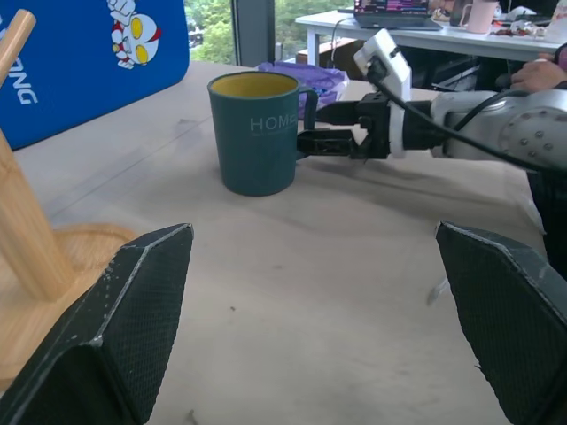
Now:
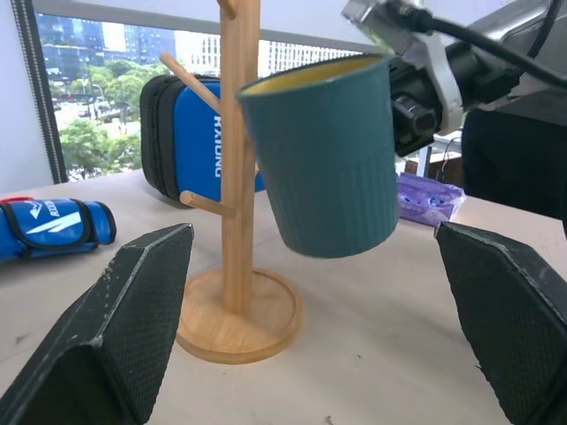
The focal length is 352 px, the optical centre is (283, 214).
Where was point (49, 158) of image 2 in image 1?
out of view
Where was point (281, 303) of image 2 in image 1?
hidden
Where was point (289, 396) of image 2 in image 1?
hidden
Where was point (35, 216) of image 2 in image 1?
out of view
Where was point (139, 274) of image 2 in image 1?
on the gripper
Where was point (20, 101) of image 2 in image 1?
out of view
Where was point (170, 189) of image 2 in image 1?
out of view
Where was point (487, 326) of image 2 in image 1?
on the gripper
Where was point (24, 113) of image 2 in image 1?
out of view
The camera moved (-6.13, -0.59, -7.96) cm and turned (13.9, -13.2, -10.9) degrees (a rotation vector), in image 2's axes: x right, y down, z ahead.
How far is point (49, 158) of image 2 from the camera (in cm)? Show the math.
Match in image 1: out of view, so can't triangulate
Depth ≈ 75.0 cm
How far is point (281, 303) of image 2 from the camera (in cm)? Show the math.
Match in image 1: hidden, so can't triangulate
Depth ≈ 31.8 cm
